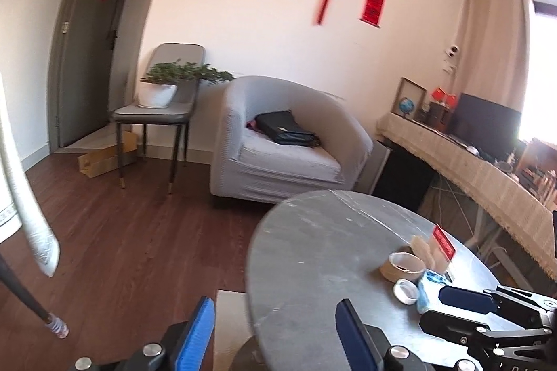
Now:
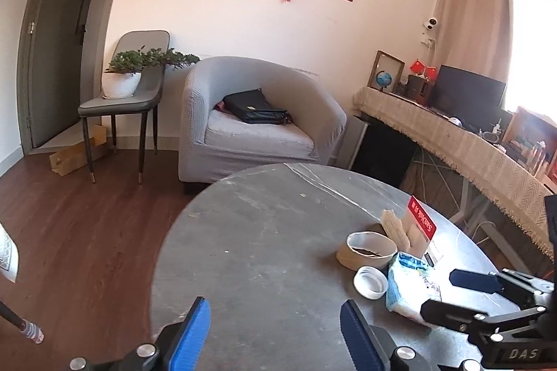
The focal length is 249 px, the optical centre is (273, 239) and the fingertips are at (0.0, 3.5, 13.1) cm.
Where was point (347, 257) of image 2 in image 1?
[389, 271]
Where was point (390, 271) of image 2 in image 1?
[420, 283]
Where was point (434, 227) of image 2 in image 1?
[453, 251]
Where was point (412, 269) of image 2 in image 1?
[436, 283]
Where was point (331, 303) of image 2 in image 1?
[380, 307]
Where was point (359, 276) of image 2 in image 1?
[397, 286]
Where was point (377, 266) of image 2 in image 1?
[411, 279]
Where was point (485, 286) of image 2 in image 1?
[482, 305]
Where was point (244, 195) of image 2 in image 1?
[304, 216]
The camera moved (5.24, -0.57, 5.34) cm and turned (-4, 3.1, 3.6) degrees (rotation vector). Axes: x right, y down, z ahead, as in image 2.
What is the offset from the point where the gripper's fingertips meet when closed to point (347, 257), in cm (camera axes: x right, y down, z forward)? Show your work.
Same point in image 1: (389, 271)
Lens distortion: too large to triangulate
Depth ≈ 21.3 cm
Right of the camera ≈ 6.5 cm
Down from the camera ≈ 1.6 cm
From the fingertips = (right, down, depth) - fingertips = (6.5, 1.6, 21.3) - (0.0, 3.5, 13.1) = (6.5, -1.9, 8.2) cm
Would closing now pinch that exact spot? no
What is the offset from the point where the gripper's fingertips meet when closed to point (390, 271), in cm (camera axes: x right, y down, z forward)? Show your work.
Same point in image 1: (420, 283)
Lens distortion: too large to triangulate
Depth ≈ 20.6 cm
Right of the camera ≈ 10.6 cm
Down from the camera ≈ 2.9 cm
From the fingertips = (right, down, depth) - fingertips = (10.6, 2.9, 20.6) - (0.0, 3.5, 13.1) = (10.6, -0.6, 7.5) cm
Would closing now pinch that exact spot? no
